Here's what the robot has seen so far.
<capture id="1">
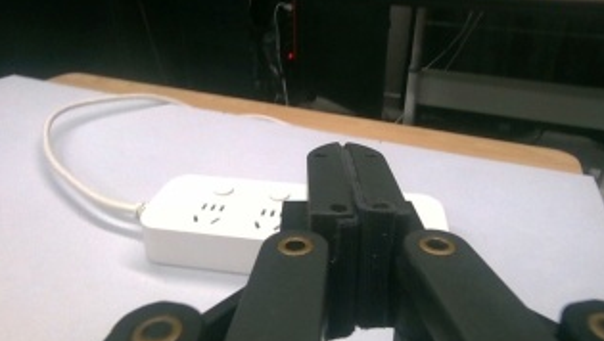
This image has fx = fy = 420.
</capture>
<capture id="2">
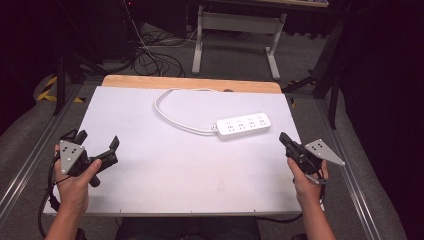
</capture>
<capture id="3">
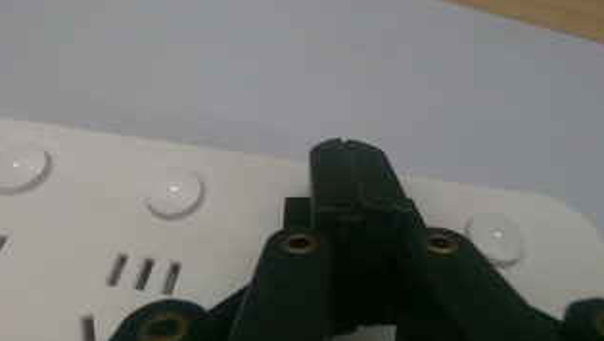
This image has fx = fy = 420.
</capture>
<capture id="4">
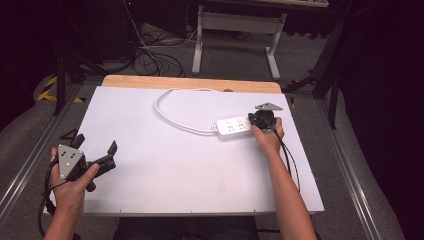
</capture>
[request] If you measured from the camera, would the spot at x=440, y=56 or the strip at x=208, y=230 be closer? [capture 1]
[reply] The strip at x=208, y=230.
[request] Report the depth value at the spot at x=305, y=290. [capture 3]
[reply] 0.061 m.
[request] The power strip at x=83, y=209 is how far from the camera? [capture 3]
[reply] 0.105 m.
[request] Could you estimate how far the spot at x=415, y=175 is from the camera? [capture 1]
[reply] 0.390 m.
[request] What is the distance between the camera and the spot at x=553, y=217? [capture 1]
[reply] 0.333 m.
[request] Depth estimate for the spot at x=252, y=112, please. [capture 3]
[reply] 0.169 m.
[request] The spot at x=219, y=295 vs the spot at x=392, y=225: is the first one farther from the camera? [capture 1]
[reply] Yes.
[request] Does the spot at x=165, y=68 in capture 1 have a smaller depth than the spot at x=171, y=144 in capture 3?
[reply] No.
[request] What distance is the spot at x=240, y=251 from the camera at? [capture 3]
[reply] 0.102 m.
